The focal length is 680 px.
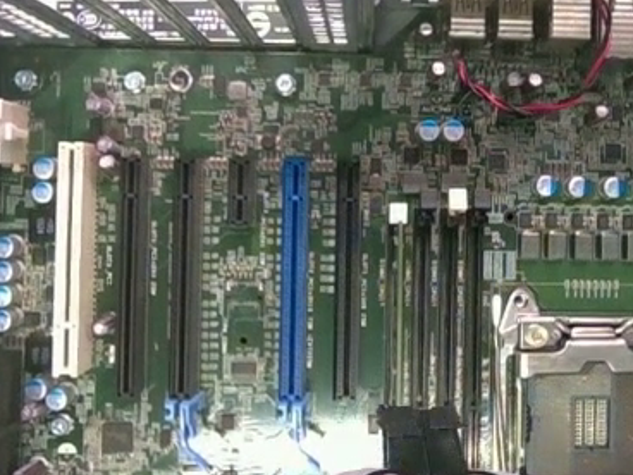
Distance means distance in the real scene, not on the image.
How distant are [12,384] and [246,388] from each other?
0.287ft

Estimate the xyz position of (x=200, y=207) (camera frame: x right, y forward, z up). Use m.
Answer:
(-0.045, 0.271, 0.012)

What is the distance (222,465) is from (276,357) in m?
0.047

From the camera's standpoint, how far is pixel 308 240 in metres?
0.272

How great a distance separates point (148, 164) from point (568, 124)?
16.9cm

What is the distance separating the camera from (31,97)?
27.7cm

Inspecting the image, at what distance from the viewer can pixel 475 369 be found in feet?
0.882

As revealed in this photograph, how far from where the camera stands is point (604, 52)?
22.9 centimetres

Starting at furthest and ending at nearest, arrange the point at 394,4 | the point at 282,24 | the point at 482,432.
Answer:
the point at 482,432 → the point at 394,4 → the point at 282,24

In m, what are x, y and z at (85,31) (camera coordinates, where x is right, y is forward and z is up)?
(-0.084, 0.251, 0.076)

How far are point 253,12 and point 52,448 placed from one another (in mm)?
188

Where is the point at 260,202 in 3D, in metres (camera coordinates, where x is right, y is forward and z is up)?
(-0.022, 0.272, 0.014)

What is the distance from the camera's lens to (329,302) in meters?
0.273

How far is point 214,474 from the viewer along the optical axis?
28.0cm

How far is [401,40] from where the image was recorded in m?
0.264

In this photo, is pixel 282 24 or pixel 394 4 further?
pixel 394 4

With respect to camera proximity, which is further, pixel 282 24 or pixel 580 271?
pixel 580 271

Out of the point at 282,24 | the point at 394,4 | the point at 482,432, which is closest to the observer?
the point at 282,24

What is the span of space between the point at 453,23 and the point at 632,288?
0.128 meters

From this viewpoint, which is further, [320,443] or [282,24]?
[320,443]

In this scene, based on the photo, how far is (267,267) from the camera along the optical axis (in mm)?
274

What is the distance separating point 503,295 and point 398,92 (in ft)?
0.300

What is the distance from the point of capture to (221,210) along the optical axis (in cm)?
27.4
